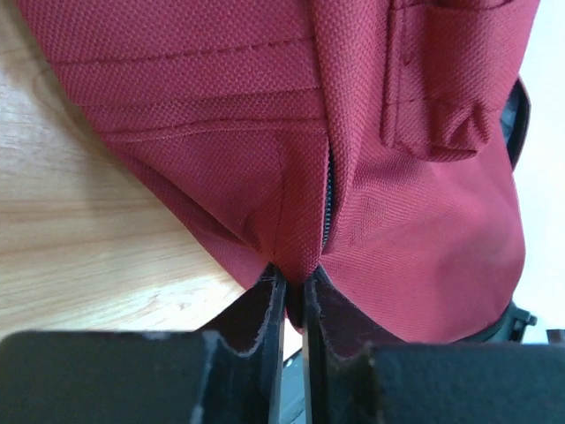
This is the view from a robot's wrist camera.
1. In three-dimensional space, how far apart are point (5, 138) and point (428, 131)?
118 mm
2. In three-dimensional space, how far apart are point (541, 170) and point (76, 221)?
766 mm
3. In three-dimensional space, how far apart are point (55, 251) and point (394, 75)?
113 mm
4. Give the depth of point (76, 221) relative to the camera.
122 mm
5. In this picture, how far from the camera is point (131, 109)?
103 mm
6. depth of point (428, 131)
117 mm
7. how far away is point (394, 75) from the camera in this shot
105 mm
